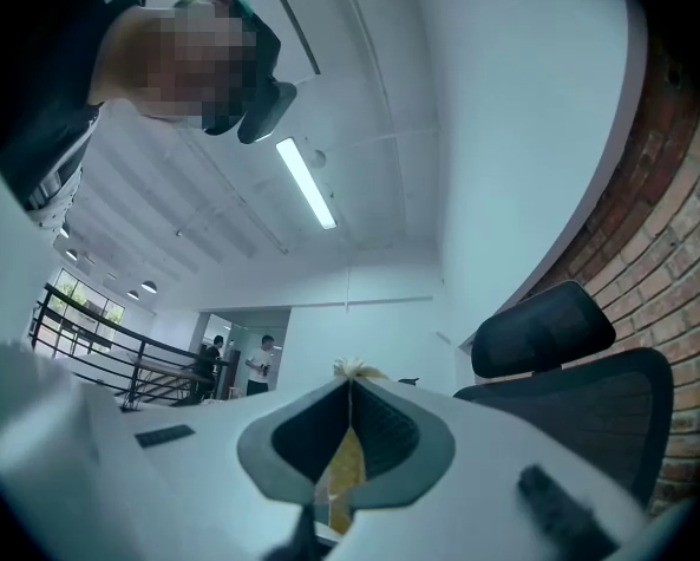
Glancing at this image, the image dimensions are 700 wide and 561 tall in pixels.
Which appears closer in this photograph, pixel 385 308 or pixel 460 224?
pixel 460 224

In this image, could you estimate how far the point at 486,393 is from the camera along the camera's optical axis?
34.5 cm

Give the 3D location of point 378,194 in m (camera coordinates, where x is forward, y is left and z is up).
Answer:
(2.373, -0.394, 1.217)

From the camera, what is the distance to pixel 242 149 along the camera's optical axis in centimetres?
194.2

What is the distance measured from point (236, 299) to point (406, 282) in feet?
11.456

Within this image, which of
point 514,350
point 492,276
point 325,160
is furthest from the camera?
point 325,160

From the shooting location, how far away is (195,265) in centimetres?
458.6

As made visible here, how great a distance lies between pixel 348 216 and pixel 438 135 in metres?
1.684

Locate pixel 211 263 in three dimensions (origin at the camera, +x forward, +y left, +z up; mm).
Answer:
(4538, 4089, 532)

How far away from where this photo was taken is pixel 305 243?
11.673 feet

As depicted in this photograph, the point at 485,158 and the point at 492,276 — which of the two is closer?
the point at 485,158

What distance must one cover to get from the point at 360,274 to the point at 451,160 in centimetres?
199.5

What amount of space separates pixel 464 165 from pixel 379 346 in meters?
2.140

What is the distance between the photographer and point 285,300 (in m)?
3.086

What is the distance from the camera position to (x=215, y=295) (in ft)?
12.754

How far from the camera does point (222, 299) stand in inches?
146.74

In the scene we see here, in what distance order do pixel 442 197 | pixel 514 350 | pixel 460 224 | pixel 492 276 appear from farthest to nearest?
pixel 442 197
pixel 460 224
pixel 492 276
pixel 514 350

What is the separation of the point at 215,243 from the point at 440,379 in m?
5.346

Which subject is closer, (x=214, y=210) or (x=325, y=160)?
(x=325, y=160)

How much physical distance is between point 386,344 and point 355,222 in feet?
6.339

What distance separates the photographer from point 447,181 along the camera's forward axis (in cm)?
155.2

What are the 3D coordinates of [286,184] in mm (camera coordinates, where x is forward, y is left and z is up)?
(2429, 949, 1435)

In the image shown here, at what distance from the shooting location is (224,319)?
459.4cm
